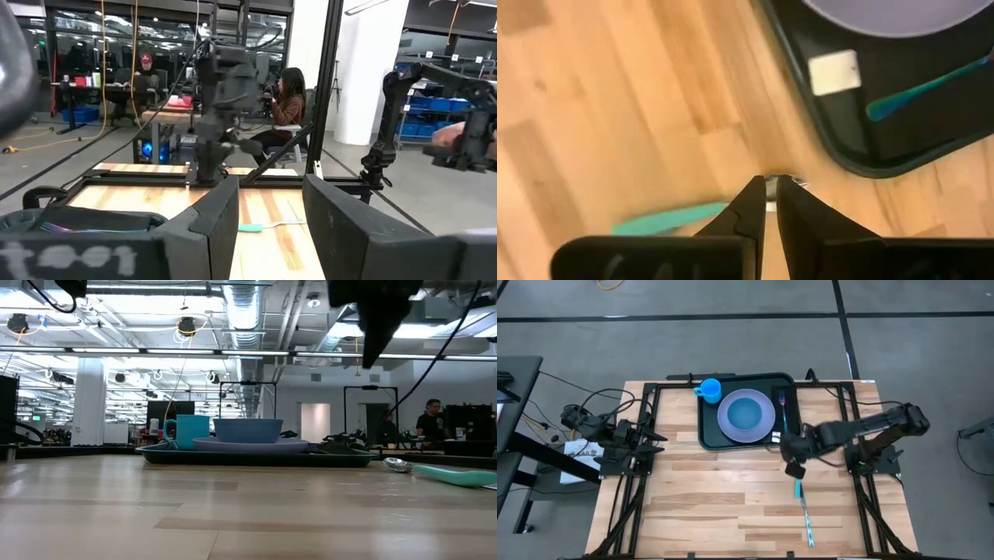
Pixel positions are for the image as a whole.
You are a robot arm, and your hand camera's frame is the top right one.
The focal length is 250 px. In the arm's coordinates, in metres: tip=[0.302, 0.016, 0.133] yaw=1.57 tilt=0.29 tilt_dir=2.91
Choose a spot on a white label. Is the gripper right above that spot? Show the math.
White label: pixel (834, 71)
Going straight down, the gripper lands at: (747, 148)
Gap right in the image ~ 0.081 m
Gap up in the image ~ 0.074 m
Image right, in the arm's axes = (cos(yaw), sin(yaw)) = (cos(1.57), sin(1.57)) = (0.001, 1.000)
Image up, in the arm's axes = (-sin(yaw), cos(yaw)) = (-1.000, 0.001)
Move = gap right * image right + gap up * image up = 0.081 * (0.001, 1.000) + 0.074 * (-1.000, 0.001) = (-0.074, 0.081) m
Target = tip + move = (0.302, 0.016) + (-0.074, 0.081) = (0.228, 0.097) m
Length of the move = sqrt((-0.074)**2 + 0.081**2) = 0.110 m
Lined up (within 0.02 m)? 0.110 >= 0.02, so no
